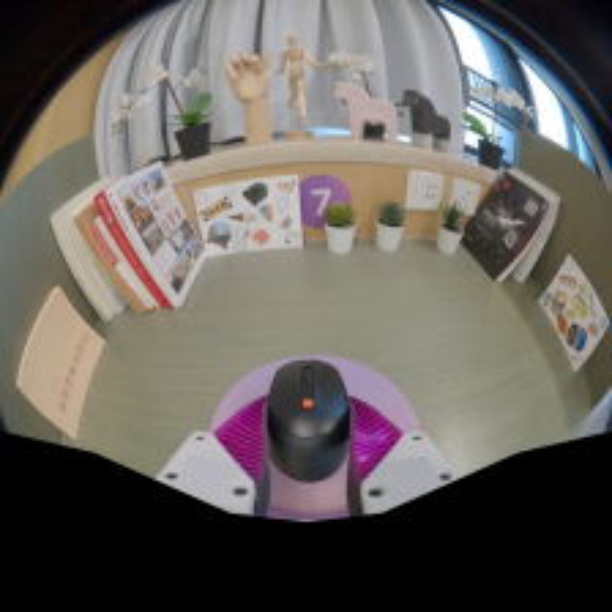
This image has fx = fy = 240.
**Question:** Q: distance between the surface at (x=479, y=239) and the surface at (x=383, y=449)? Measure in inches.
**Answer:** approx 21.9 inches

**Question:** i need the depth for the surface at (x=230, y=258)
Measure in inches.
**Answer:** It's roughly 18.8 inches from the lens.

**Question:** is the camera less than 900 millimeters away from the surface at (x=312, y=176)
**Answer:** Yep

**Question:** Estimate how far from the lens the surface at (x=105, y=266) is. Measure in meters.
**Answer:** Estimated at 0.293 meters.

